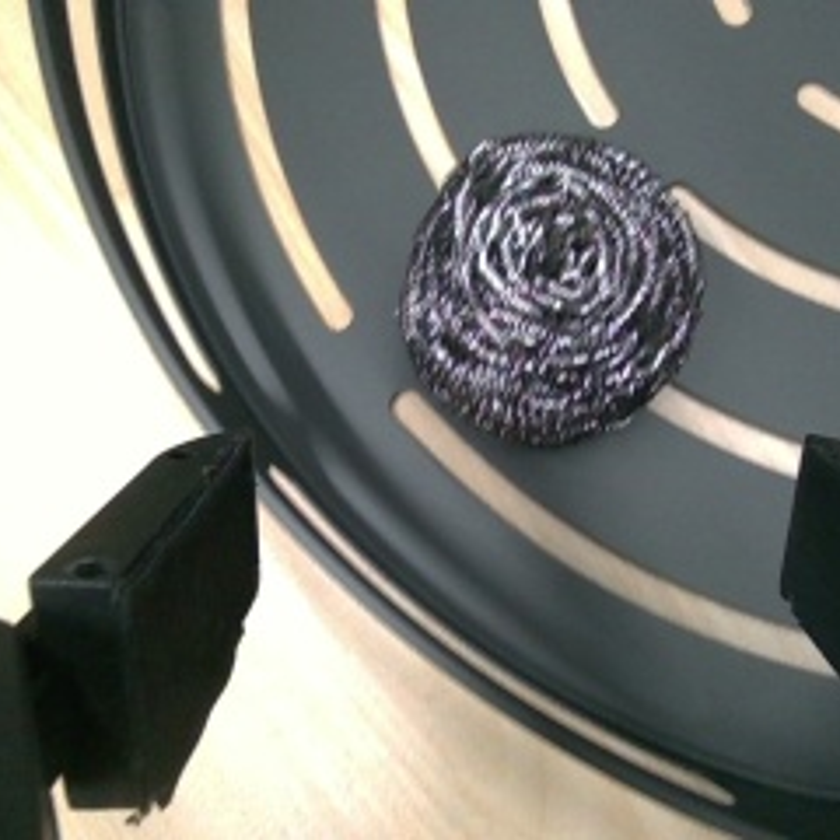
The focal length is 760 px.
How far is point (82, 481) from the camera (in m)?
0.187
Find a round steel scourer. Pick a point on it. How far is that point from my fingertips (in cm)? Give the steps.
Where the fingertips would meet: pixel (506, 463), depth ≈ 11.2 cm
Round steel scourer: pixel (554, 288), depth ≈ 14.1 cm
Forward = object depth - fingertip depth = 14.1 - 11.2 = 2.9 cm
Right of the fingertips ≈ 1.1 cm
Down from the fingertips ≈ -3.1 cm
Total distance = √(forward² + right² + down²) = √(2.9² + 1.1² + (-3.1)²) = 4.4 cm
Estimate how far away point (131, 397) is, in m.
0.188
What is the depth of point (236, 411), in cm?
18.3
